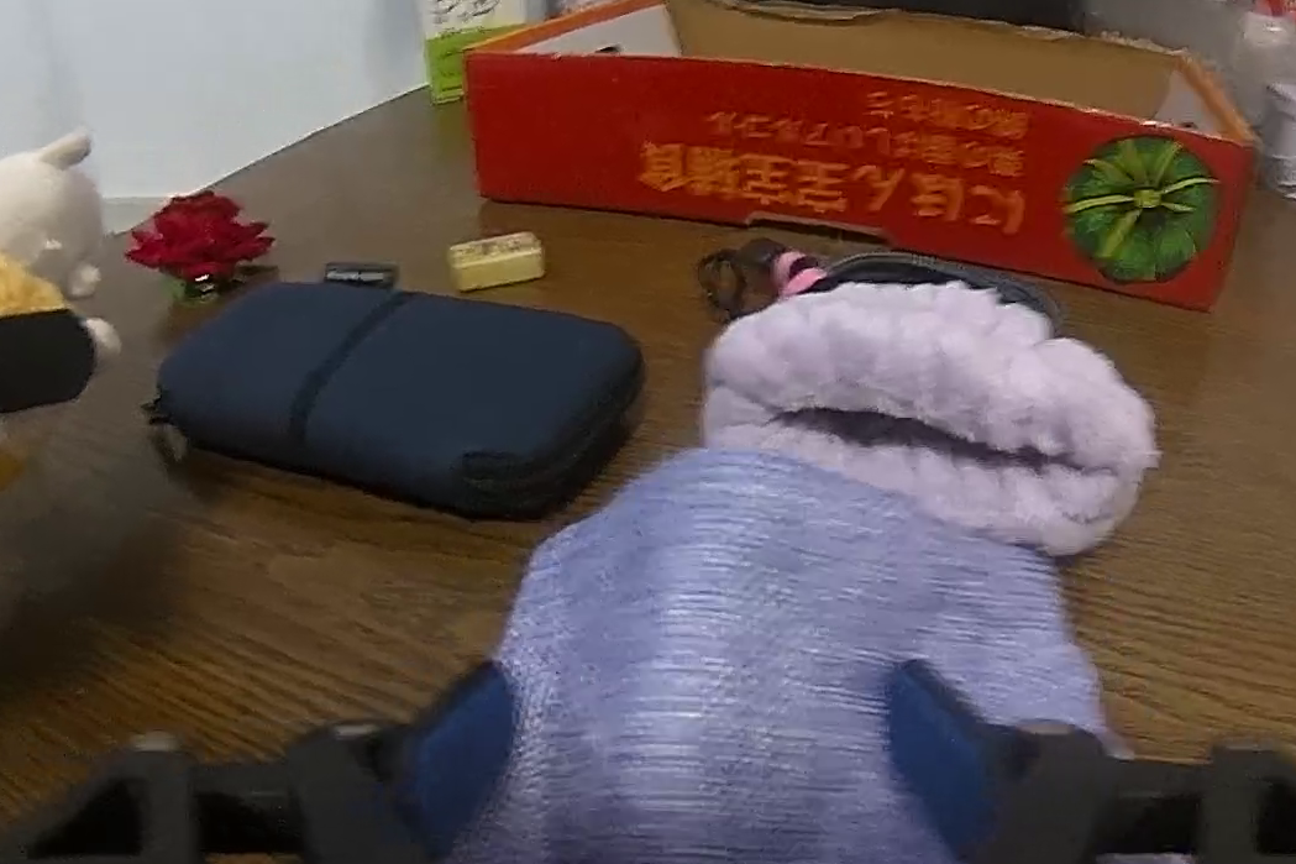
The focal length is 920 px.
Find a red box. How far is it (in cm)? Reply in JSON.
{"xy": [861, 172], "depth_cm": 33.1}
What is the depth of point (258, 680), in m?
0.172
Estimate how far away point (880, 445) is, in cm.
19.1
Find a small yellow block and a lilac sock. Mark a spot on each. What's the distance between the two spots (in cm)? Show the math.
Small yellow block: pixel (497, 261), depth ≈ 31.7 cm
Lilac sock: pixel (824, 567), depth ≈ 14.4 cm
Gap in the image plane ≈ 12.9 cm
Depth gap = 31.7 − 14.4 = 17.3 cm
Straight-line distance = √(gap in the image plane² + depth gap²) = √(12.9² + 17.3²) = 21.6 cm
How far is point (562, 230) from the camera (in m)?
0.365
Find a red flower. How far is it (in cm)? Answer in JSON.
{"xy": [200, 240], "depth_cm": 31.6}
